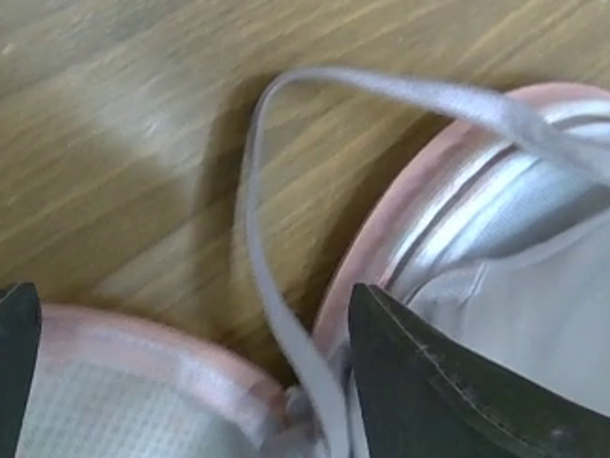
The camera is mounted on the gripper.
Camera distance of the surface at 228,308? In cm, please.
approx. 18.9 cm
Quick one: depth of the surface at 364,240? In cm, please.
approx. 19.0 cm
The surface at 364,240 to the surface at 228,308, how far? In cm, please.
approx. 3.9 cm
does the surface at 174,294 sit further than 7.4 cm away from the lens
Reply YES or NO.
YES
